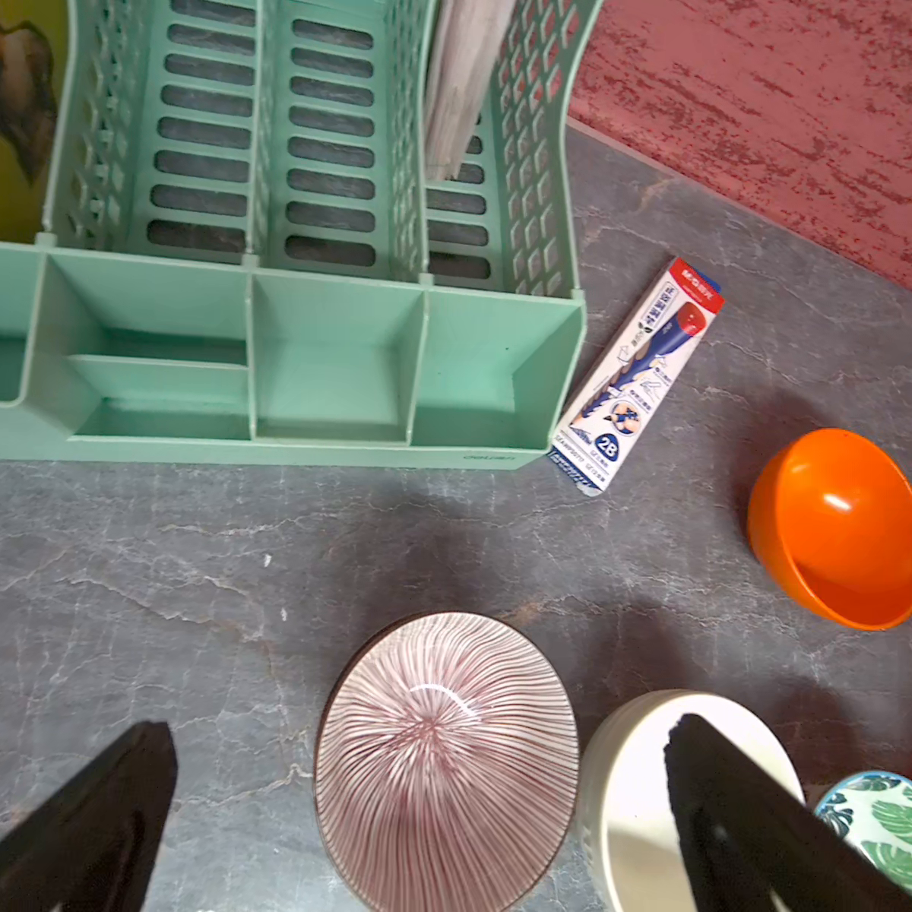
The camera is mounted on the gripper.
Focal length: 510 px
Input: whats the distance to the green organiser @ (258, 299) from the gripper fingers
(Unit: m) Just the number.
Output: 0.193
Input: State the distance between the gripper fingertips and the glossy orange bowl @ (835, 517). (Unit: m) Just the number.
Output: 0.378
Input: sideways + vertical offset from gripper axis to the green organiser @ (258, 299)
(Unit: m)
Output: 0.072 to the left, 0.041 up
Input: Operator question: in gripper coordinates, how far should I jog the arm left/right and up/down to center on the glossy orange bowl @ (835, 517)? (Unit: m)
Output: 0.283 to the right, 0.105 down
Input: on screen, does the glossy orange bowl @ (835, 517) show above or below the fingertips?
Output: above
